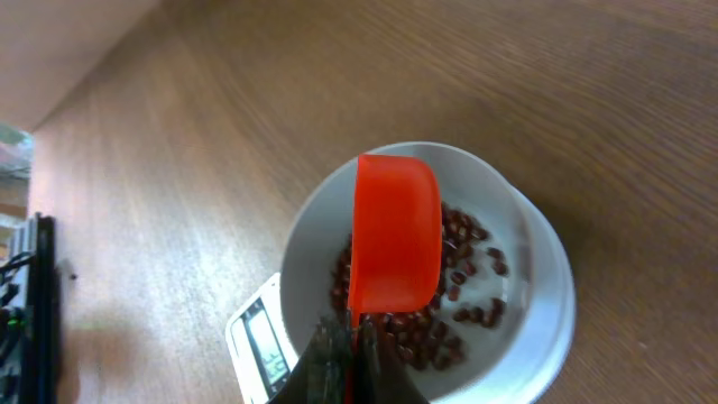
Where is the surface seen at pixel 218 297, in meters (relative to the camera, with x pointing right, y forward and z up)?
(-0.121, 0.318, -0.085)

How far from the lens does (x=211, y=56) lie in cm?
52.5

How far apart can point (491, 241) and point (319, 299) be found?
9.5 cm

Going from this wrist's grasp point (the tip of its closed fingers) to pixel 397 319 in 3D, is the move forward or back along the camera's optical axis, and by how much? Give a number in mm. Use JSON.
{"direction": "forward", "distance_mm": 89}

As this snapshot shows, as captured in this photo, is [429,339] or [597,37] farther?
[597,37]

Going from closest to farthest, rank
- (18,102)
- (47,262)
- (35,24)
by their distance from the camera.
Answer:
1. (47,262)
2. (35,24)
3. (18,102)

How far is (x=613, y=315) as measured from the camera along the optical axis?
18.6 cm

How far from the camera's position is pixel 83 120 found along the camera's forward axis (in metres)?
0.66

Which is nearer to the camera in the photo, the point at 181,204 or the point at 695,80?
the point at 695,80

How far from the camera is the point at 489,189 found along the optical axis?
168mm

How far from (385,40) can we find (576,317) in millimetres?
292

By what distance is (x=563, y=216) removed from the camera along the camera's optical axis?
217 mm

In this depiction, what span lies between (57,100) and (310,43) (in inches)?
26.67

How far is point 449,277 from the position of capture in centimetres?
18.6

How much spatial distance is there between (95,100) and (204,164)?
0.43 m

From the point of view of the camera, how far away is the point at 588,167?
0.22 meters

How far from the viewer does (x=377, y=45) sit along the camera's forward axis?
364 millimetres

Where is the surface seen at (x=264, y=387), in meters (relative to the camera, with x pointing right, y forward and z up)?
(-0.061, 0.241, -0.124)

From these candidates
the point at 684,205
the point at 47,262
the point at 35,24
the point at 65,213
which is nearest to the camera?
the point at 684,205

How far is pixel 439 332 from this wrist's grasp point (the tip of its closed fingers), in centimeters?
9.5

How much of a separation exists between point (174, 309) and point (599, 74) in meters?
0.39

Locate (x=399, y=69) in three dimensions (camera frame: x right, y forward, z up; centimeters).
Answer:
(4.1, 33.5, 12.2)

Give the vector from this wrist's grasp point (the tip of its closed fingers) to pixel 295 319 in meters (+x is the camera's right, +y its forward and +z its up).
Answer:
(-0.029, 0.082, -0.022)

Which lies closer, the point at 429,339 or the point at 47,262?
the point at 429,339

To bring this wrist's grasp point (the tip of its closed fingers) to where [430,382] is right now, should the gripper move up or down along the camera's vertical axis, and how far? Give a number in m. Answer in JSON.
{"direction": "down", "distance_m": 0.049}

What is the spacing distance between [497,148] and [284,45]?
30.9 cm

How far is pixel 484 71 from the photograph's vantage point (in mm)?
291
